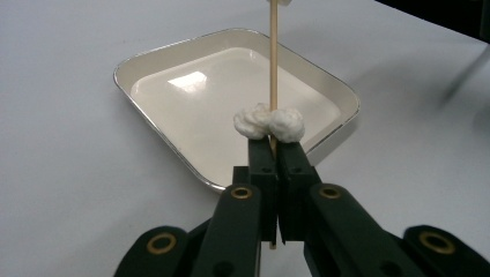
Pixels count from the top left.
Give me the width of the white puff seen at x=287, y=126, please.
about 1.1cm

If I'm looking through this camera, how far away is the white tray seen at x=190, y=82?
about 21.2cm

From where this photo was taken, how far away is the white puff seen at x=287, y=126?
about 7.7cm

